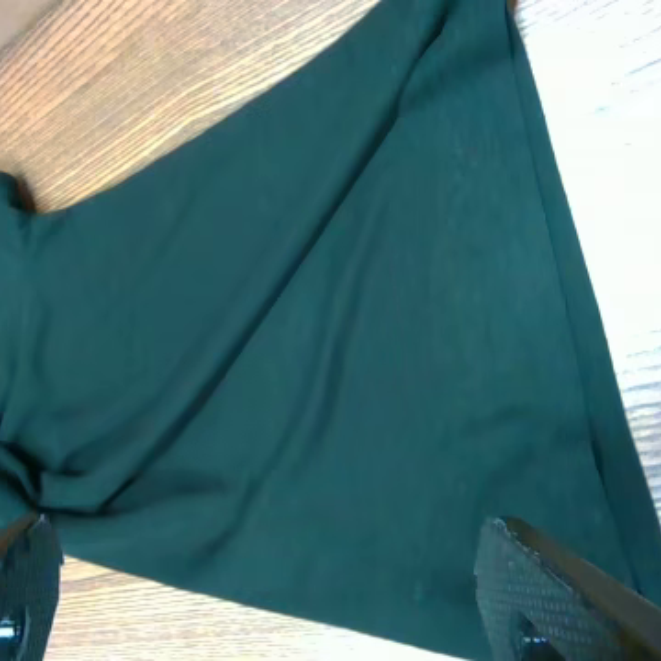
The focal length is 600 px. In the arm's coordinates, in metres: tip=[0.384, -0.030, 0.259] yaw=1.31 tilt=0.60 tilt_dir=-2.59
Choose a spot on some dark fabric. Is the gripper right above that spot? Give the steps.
Dark fabric: pixel (268, 351)
Spot straight below the gripper: (479, 380)
Offset right in the image: about -0.133 m
Offset up in the image: about 0.011 m
Image right, in the arm's axes = (cos(yaw), sin(yaw)) = (cos(1.31), sin(1.31)) = (0.258, 0.966)
Image up, in the arm's axes = (-sin(yaw), cos(yaw)) = (-0.966, 0.258)
Move = offset right * image right + offset up * image up = -0.133 * (0.258, 0.966) + 0.011 * (-0.966, 0.258) = (-0.045, -0.126) m
Goal = tip + move = (0.384, -0.030) + (-0.045, -0.126) = (0.339, -0.156) m
Length of the move = sqrt((-0.045)^2 + (-0.126)^2) = 0.134 m
Lined up (within 0.02 m)? 0.134 >= 0.02, so no
